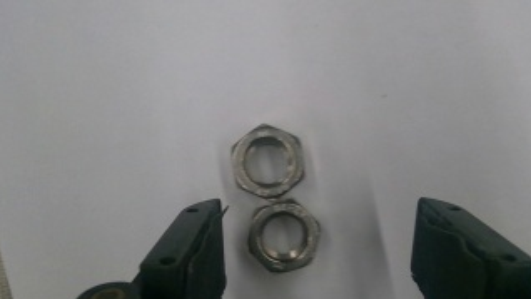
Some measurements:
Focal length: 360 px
In the real world, how wide is the steel hex nut at 266,136 (mm)?
=> 22 mm
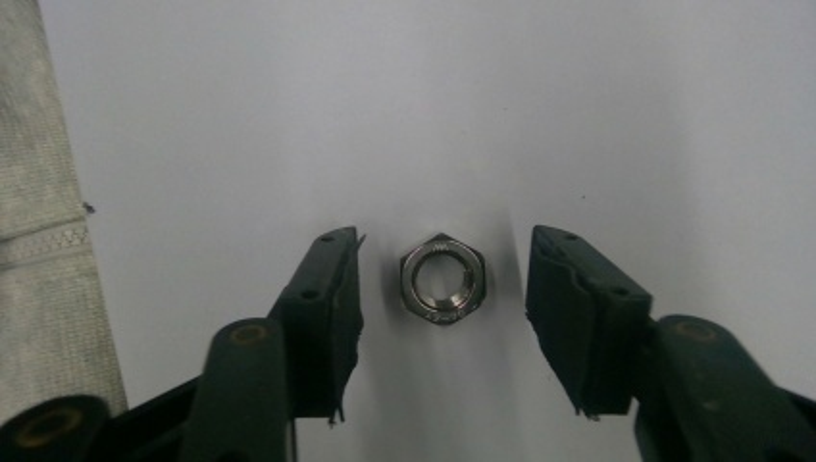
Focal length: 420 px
In the real world, how wide is the shiny six-sided steel nut (mm)?
=> 22 mm
